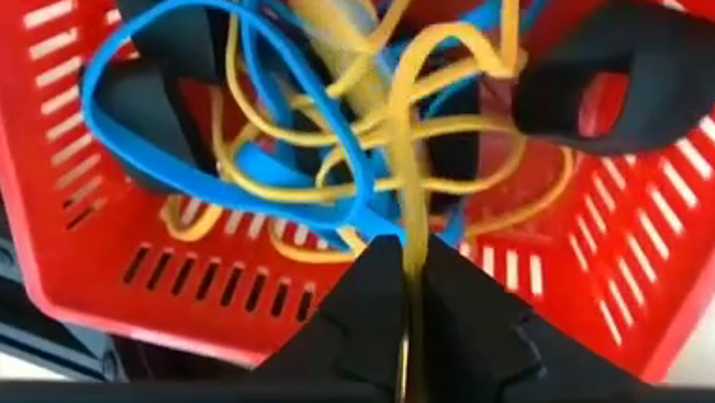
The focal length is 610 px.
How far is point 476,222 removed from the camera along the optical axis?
17.8 cm

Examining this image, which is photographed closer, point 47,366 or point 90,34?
point 90,34

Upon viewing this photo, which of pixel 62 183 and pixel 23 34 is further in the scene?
pixel 62 183

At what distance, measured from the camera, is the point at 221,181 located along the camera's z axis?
14.9cm

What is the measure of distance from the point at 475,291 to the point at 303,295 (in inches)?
3.61

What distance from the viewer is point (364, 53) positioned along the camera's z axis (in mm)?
128

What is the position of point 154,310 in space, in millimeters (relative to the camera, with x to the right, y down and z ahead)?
(-54, 29, 160)

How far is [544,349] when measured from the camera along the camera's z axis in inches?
2.63

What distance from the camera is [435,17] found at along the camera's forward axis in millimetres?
148

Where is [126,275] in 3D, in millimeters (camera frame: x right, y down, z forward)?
(-64, 20, 167)

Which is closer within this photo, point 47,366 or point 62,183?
point 62,183

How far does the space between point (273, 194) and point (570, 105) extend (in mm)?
71

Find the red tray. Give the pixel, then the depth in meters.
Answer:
(23,112), 0.129 meters

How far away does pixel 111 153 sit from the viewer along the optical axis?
0.163m

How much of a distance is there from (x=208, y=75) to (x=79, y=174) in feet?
0.150

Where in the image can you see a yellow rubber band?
(400, 122)

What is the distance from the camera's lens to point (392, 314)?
75 millimetres

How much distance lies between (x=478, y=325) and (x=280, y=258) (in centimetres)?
10.8

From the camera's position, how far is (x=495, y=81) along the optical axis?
0.504ft
